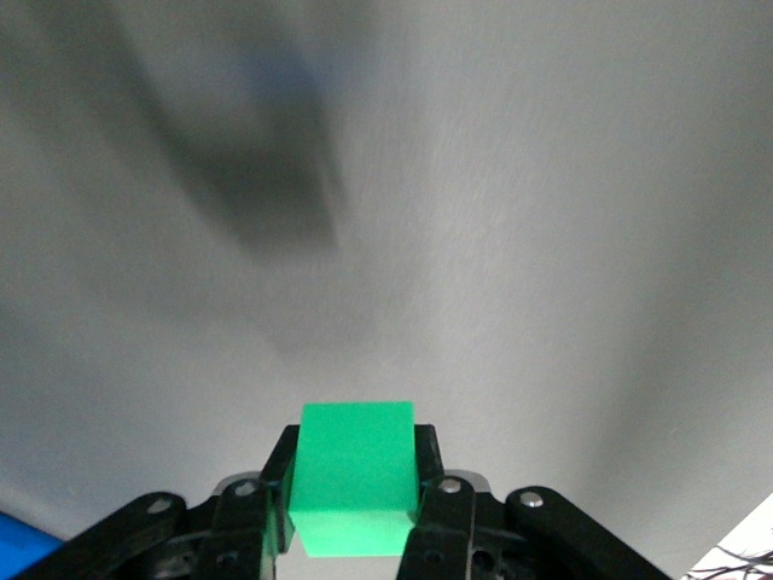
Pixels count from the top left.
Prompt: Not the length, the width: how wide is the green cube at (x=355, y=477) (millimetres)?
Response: Around 34 millimeters across.

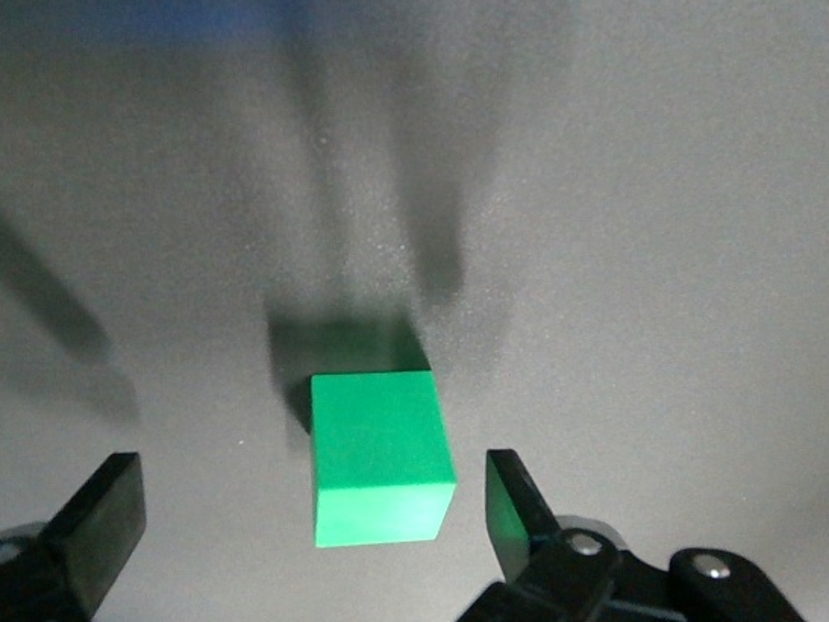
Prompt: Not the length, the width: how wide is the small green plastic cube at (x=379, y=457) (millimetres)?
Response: Around 35 millimeters across.

